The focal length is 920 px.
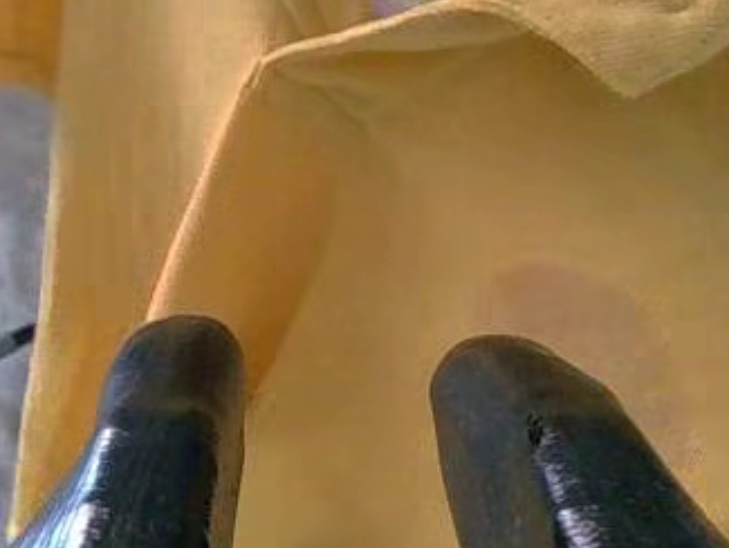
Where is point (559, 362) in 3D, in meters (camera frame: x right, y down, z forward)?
(0.019, 0.009, 0.090)

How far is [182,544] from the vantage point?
2.38 inches

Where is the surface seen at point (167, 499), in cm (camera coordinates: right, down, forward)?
(-1.4, 1.6, 6.3)

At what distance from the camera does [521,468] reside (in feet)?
0.24

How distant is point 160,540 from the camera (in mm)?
60

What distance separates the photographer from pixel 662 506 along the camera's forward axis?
0.07m

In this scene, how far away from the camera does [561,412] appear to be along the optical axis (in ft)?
0.25

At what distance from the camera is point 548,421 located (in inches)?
2.94

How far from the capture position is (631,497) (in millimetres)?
65

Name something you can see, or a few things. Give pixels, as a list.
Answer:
- yellow shirt (501,234)

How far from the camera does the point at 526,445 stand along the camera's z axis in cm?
7.4
